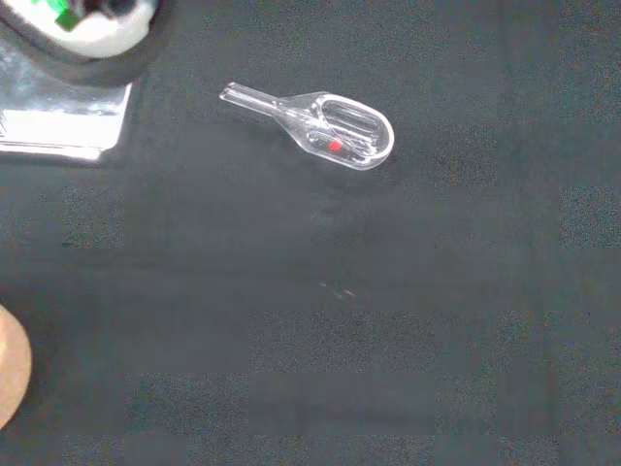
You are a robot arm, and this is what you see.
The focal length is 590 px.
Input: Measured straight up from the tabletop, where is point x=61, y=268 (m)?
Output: 0.000 metres
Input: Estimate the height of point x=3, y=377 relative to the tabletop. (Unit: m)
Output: 0.022 metres
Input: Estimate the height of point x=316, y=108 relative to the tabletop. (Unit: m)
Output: 0.022 metres
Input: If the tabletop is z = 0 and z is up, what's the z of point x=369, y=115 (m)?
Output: 0.017 metres
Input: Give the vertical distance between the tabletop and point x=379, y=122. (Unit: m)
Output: 0.015 metres
